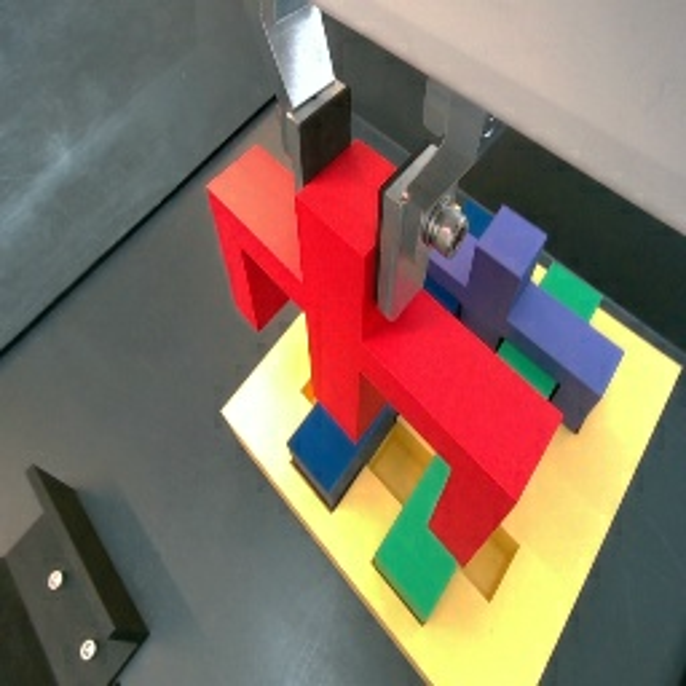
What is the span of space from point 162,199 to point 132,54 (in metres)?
0.117

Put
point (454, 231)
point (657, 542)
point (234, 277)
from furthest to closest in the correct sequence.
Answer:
point (657, 542) → point (234, 277) → point (454, 231)

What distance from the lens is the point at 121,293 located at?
426mm

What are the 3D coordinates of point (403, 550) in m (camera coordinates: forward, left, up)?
(0.232, -0.038, -0.087)

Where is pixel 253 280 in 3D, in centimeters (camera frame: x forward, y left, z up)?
(21.4, 4.2, 2.4)

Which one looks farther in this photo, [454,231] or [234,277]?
[234,277]

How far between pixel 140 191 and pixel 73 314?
0.393 feet

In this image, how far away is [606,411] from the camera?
27.9 centimetres

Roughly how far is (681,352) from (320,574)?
0.330 meters

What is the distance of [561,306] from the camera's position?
0.263m

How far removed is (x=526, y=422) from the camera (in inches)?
5.53

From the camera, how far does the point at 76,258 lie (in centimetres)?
42.8

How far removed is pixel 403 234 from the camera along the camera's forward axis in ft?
0.385

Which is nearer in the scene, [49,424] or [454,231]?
[454,231]

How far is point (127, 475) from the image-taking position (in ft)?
1.149

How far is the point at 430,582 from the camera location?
224mm

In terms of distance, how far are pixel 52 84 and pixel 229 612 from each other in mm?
415

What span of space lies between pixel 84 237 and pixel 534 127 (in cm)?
47.0

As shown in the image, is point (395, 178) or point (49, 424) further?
point (49, 424)

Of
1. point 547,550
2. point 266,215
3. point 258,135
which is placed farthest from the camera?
point 258,135

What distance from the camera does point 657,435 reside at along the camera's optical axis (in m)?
0.324

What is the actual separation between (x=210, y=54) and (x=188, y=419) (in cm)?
32.1

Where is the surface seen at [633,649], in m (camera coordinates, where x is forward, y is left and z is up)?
(0.273, -0.196, -0.152)
